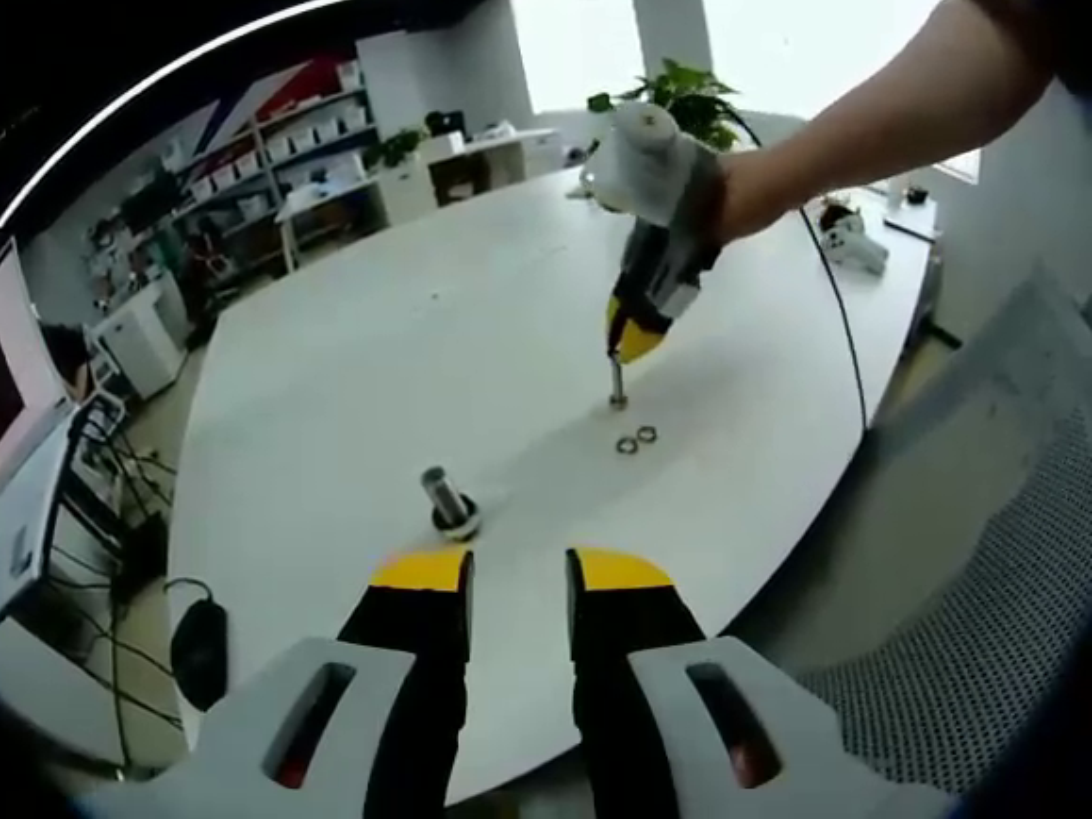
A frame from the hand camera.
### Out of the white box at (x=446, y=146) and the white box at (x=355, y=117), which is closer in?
The white box at (x=446, y=146).

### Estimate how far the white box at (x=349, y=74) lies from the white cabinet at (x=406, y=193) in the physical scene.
About 284.4 centimetres.

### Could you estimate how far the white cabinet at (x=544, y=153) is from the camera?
About 302.7 centimetres.

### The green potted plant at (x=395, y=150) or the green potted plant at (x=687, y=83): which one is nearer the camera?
The green potted plant at (x=687, y=83).

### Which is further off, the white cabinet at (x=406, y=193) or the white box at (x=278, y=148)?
The white box.

